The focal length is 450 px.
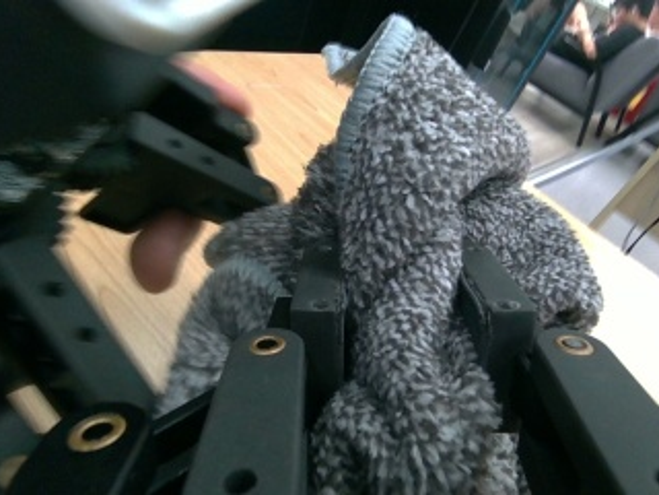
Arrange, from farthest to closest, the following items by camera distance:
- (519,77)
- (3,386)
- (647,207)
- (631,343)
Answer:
(519,77), (647,207), (631,343), (3,386)

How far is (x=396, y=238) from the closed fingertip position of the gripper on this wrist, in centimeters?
2.9

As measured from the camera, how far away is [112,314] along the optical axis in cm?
22.9

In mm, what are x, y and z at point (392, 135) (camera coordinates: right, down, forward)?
(13, -23, 90)

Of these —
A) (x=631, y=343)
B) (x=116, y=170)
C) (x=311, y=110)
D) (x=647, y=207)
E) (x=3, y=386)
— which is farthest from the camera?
(x=647, y=207)

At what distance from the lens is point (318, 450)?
0.07 m

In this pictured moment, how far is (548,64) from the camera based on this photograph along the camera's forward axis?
2807 millimetres

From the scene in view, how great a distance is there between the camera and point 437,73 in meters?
0.09

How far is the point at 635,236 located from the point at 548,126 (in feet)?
5.88

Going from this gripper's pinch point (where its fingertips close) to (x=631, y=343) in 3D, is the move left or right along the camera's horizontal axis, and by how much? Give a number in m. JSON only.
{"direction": "right", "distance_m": 0.234}

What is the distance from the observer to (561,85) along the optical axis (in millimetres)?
2811

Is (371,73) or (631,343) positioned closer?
(371,73)

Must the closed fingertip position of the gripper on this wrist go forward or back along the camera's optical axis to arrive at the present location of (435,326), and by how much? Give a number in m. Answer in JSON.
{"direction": "back", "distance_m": 0.032}

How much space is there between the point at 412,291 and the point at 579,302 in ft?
0.13

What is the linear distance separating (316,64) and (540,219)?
0.52m

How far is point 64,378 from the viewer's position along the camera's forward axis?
0.272ft

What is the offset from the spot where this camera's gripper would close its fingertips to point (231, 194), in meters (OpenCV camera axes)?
(-0.042, -0.023, 0.012)

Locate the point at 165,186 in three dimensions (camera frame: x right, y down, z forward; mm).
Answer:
(-44, -16, 122)

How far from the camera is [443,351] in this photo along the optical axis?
0.262ft

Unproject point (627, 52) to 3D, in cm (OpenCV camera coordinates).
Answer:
(188.4, -123.2, 269.8)

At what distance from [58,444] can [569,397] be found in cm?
6.5

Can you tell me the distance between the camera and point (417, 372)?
7.3cm

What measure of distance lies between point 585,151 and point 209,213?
323.5 cm

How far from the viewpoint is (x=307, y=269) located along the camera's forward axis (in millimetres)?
90

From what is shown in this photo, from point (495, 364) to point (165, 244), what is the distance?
9.5cm

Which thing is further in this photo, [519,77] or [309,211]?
[519,77]

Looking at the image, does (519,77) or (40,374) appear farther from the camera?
(519,77)
